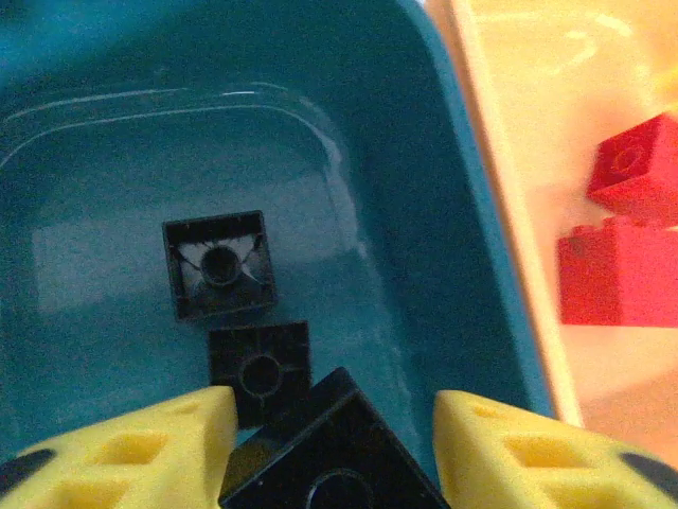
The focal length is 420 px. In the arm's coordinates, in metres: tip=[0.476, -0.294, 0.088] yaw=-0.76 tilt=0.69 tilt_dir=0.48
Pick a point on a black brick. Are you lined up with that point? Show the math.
Black brick: at (328, 461)
Where the gripper would land, going straight down: (335, 410)
Error right in the image ≈ -0.002 m
Error up in the image ≈ -0.009 m
Image right, in the arm's axes = (cos(yaw), sin(yaw)) = (cos(-0.76), sin(-0.76)) = (0.725, -0.689)
Image up, in the arm's axes = (-sin(yaw), cos(yaw)) = (0.689, 0.725)
Move = error right × image right + error up × image up = -0.002 × (0.725, -0.689) + (-0.009) × (0.689, 0.725) = (-0.008, -0.005) m
Goal = tip + move = (0.476, -0.294) + (-0.008, -0.005) = (0.468, -0.299) m
Length of the move = √((-0.008)² + (-0.005)²) = 0.009 m
Lined up (within 0.02 m)? 0.009 < 0.02, so yes
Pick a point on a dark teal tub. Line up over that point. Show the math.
Dark teal tub: at (412, 148)
Where the gripper would land, going straight down: (335, 410)
Error right in the image ≈ 0.030 m
Error up in the image ≈ 0.076 m
Image right, in the arm's axes = (cos(yaw), sin(yaw)) = (cos(-0.76), sin(-0.76)) = (0.725, -0.689)
Image up, in the arm's axes = (-sin(yaw), cos(yaw)) = (0.689, 0.725)
Move = error right × image right + error up × image up = 0.030 × (0.725, -0.689) + 0.076 × (0.689, 0.725) = (0.074, 0.034) m
Goal = tip + move = (0.476, -0.294) + (0.074, 0.034) = (0.550, -0.260) m
Length of the move = √(0.074² + 0.034²) = 0.081 m
Lined up to begin with (within 0.02 m)? 0.081 ≥ 0.02, so no
